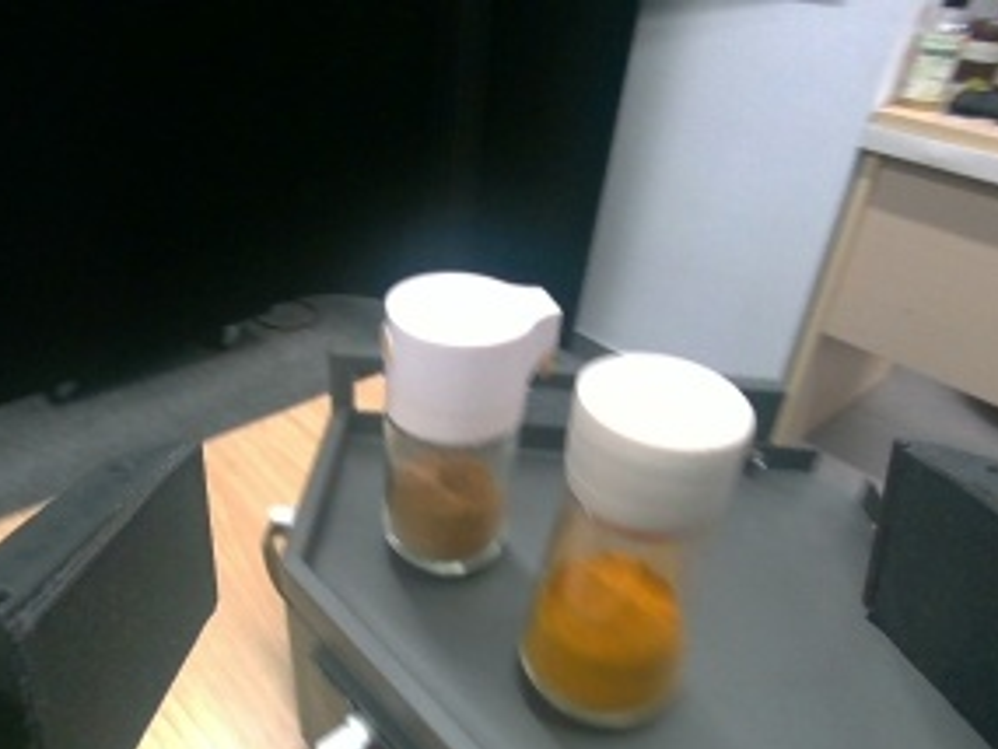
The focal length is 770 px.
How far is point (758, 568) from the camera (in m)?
0.37
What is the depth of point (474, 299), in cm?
30.7
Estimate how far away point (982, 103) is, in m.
1.36
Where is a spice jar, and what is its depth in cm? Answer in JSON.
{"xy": [660, 428], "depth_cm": 23.1}
